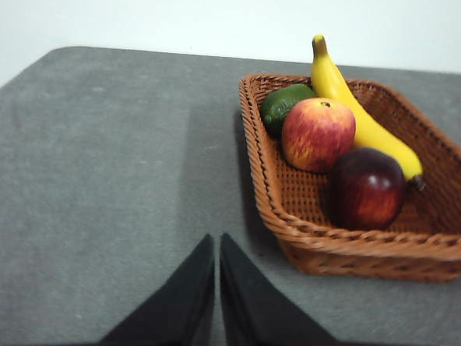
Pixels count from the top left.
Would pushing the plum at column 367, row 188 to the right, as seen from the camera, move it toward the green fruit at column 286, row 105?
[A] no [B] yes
[A] no

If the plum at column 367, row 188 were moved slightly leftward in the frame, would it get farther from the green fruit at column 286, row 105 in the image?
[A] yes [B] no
[B] no

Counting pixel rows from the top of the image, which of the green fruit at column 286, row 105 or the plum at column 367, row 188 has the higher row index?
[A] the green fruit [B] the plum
[B] the plum

